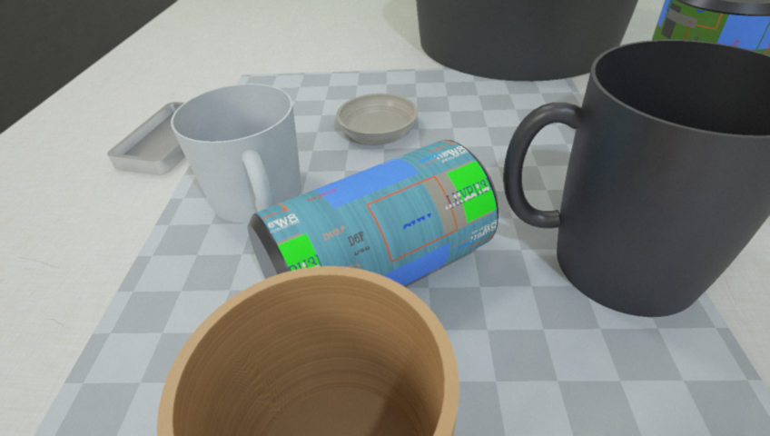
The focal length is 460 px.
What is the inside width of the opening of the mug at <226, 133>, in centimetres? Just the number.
7.2
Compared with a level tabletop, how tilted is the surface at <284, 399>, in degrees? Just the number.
79
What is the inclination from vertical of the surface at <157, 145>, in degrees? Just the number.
90
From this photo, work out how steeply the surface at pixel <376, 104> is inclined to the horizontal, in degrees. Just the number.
60
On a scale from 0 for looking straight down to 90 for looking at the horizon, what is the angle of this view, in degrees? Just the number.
48
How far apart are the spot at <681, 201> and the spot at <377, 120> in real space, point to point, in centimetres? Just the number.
26.2
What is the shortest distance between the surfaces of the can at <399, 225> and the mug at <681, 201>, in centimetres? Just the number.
0.6
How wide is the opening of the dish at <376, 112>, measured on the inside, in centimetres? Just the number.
6.3
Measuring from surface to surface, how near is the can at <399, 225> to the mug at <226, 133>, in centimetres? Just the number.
1.7
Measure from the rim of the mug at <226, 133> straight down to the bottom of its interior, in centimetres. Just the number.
6.3
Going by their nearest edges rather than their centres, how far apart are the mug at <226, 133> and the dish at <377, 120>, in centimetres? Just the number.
5.3
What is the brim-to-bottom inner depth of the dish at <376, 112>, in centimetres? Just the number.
1.3
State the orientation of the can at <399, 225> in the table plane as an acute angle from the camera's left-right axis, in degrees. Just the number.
32
